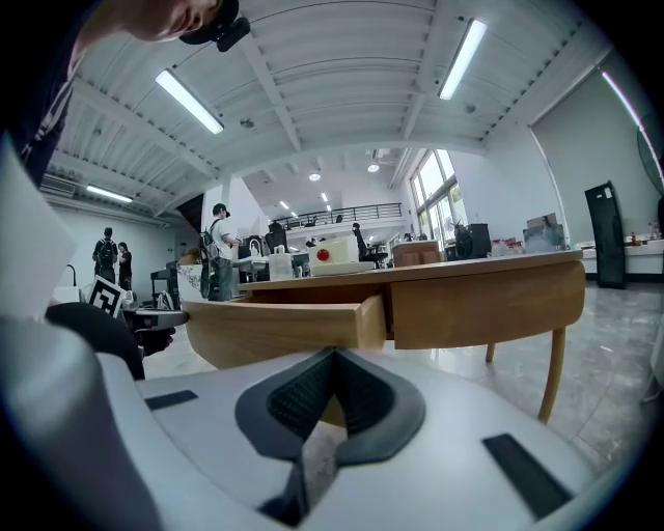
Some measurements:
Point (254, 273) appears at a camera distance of 2.12 m.
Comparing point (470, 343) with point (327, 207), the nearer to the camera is point (470, 343).
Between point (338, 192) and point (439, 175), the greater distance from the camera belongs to point (338, 192).
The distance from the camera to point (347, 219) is 6.44 m.
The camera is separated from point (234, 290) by 2.57 m.
